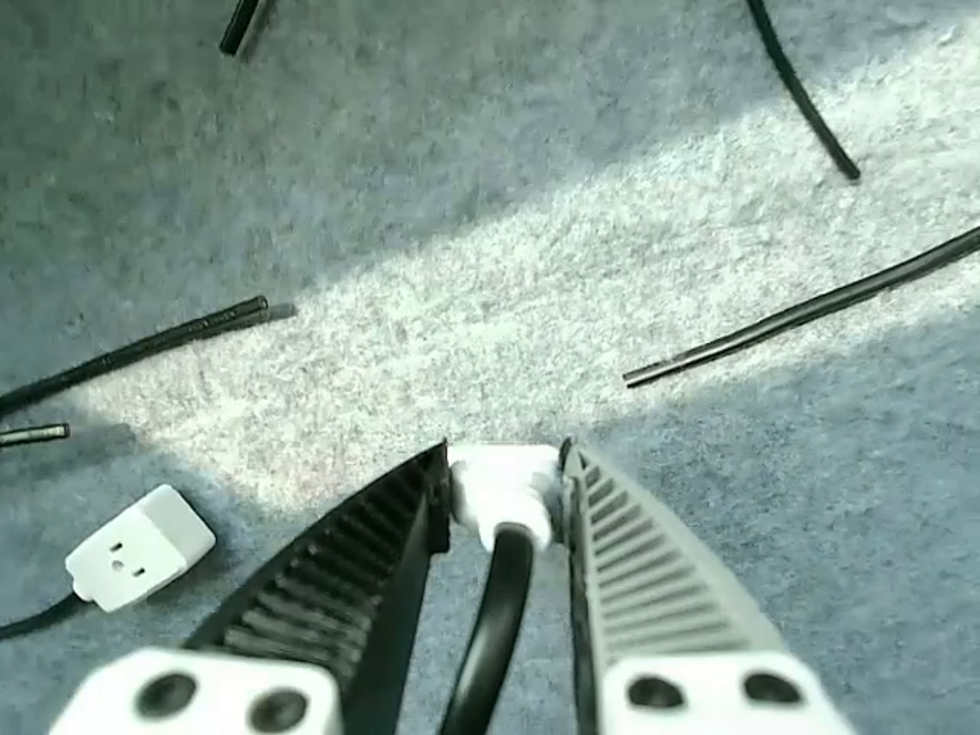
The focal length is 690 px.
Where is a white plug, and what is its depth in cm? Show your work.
Position in the image: (501, 487)
Opposite edges: (454, 497), (559, 497)
Apparent size = 559 - 454 = 105 px
True size: about 2.0 cm
Distance from the camera = focal length * true size / apparent size = 690 * 2.0 / 105 = 13.1 cm
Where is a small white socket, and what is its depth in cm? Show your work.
Position in the image: (140, 545)
Opposite edges: (80, 596), (194, 511)
Apparent size = sqrt((194 - 80)^2 + (596 - 511)^2) = 142 px
True size: about 5.0 cm
Distance from the camera = focal length * true size / apparent size = 690 * 5.0 / 142 = 24.3 cm
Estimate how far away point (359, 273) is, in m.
0.230
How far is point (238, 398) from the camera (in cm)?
24.6
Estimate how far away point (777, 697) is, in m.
0.075
